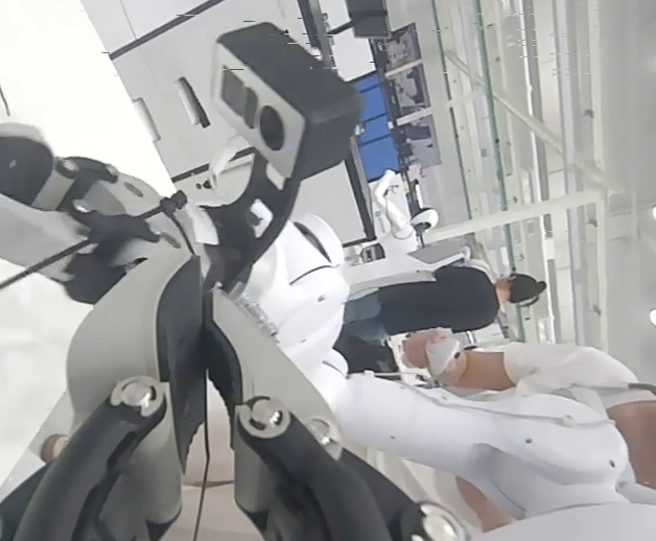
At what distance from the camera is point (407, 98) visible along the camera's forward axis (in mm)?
4862

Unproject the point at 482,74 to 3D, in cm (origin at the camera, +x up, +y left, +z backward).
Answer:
(180.0, -134.2, -493.9)

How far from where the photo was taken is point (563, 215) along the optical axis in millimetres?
5081

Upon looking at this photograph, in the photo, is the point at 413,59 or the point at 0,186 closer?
the point at 0,186

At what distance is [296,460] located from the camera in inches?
3.02

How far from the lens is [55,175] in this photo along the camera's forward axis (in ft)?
0.58

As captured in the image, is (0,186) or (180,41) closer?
(0,186)

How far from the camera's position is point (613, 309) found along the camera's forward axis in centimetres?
515.3

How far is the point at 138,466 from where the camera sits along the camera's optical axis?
2.97 inches

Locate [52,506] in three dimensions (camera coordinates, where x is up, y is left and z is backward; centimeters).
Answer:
(-3.5, 4.0, -6.0)

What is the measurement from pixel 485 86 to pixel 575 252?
5.823 ft

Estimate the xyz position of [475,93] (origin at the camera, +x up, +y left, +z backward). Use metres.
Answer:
(1.667, -1.320, -5.043)

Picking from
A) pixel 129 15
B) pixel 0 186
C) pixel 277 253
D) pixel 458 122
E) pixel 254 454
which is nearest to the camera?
pixel 254 454

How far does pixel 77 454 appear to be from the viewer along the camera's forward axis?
0.07 metres

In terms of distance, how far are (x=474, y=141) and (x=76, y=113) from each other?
5.09 metres

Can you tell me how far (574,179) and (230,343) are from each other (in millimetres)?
5379

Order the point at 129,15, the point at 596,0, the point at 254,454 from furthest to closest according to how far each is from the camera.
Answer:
the point at 596,0 → the point at 129,15 → the point at 254,454

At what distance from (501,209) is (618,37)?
1626 millimetres

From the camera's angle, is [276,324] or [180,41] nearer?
[276,324]

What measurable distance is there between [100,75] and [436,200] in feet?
15.75

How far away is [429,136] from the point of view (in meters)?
4.99

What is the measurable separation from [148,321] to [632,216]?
5.38m

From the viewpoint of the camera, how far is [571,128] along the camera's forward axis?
15.916 ft
